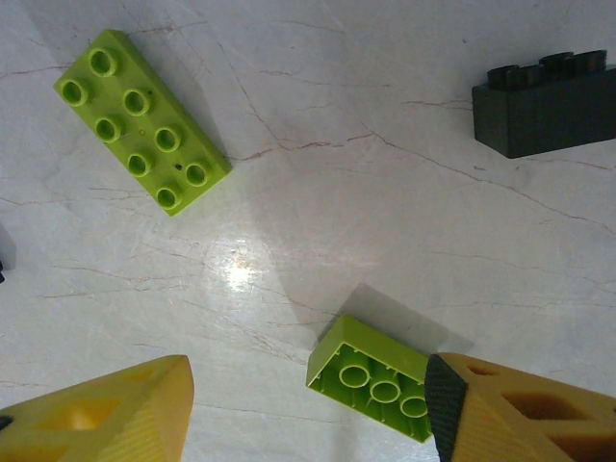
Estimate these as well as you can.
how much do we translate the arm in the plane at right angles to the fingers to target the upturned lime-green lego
right 2.8 centimeters and down 5.8 centimeters
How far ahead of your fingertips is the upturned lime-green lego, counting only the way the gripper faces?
5.3 centimeters
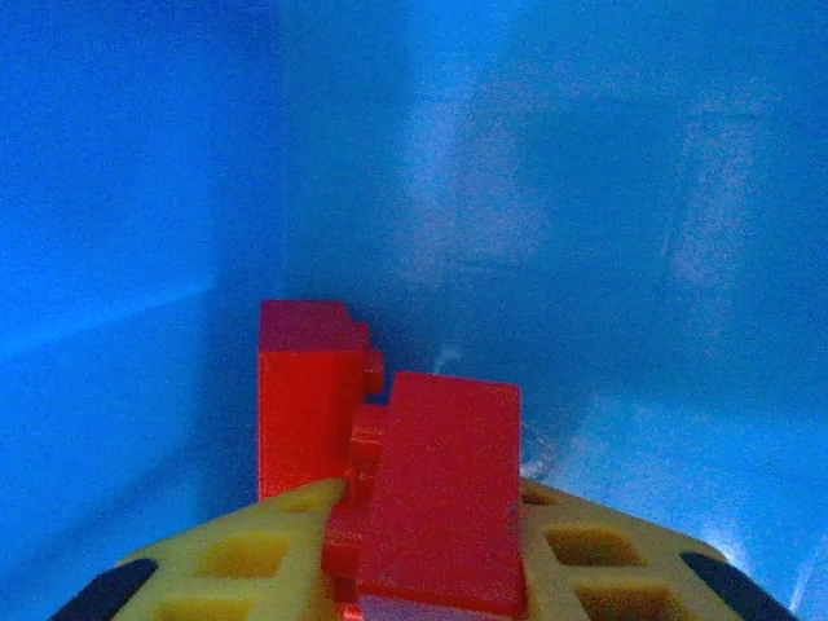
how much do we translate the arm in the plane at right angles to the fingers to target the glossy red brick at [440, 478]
right 0.3 centimeters and up 2.4 centimeters
